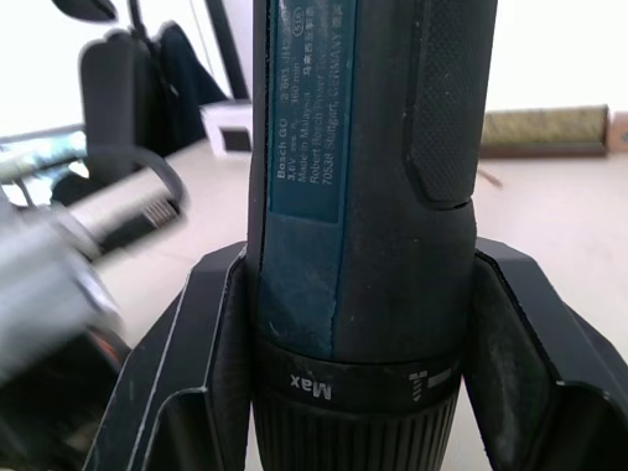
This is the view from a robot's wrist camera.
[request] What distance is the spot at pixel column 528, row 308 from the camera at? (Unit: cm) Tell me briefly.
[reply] 6.7 centimetres or so.
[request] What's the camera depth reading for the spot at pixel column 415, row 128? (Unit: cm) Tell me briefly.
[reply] The depth is 6.3 centimetres.
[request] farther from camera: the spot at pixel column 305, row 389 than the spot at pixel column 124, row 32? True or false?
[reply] false
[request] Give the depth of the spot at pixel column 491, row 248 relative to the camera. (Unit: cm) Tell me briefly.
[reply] Approximately 8.1 centimetres.
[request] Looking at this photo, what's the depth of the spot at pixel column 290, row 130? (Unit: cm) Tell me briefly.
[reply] The depth is 6.7 centimetres.
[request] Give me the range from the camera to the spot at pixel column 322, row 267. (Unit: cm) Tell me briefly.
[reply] The camera is 6.9 centimetres from the spot at pixel column 322, row 267.
